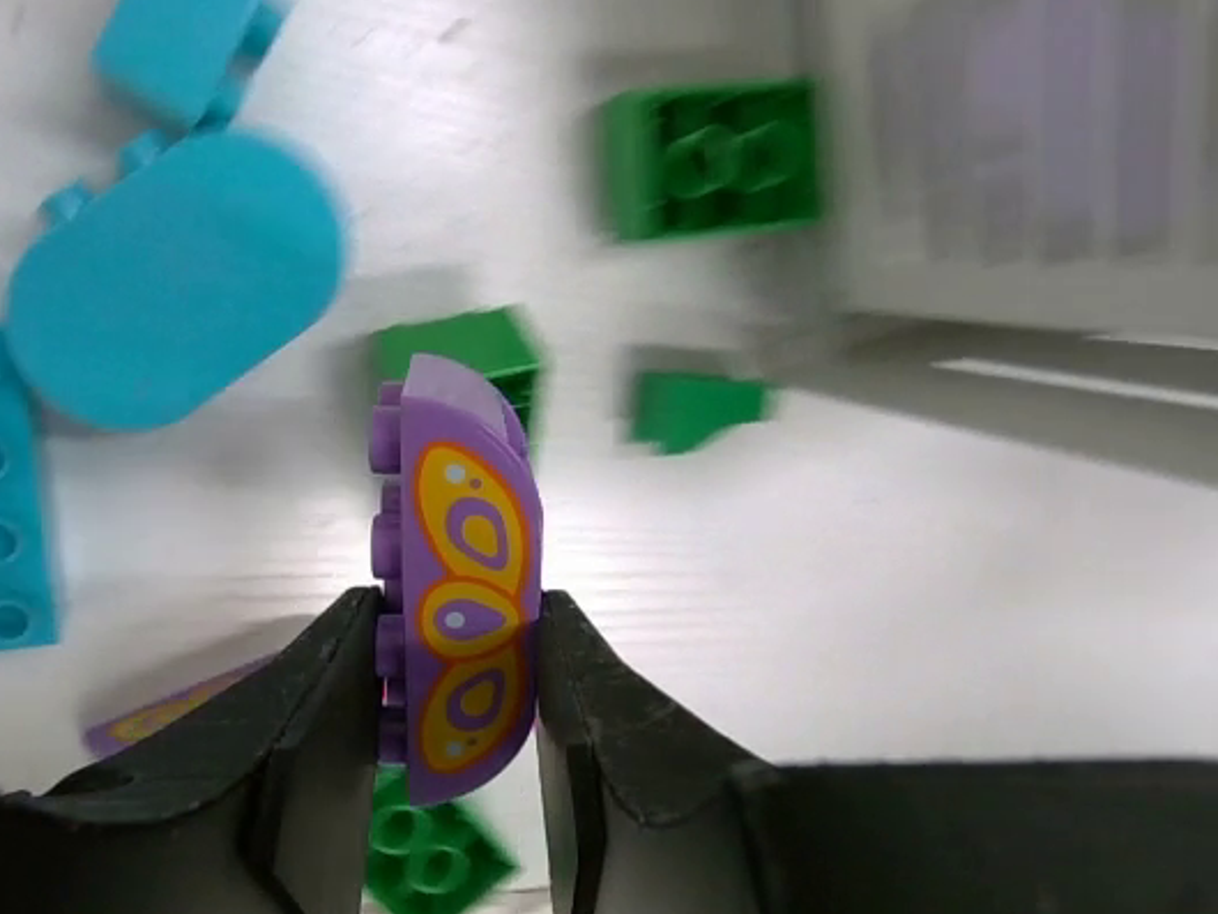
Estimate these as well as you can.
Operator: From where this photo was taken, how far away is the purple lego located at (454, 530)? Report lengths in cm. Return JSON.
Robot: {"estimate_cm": 13}
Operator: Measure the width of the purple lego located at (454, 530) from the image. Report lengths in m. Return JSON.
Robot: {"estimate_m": 0.02}
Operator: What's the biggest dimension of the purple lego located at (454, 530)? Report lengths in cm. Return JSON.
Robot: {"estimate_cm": 7}
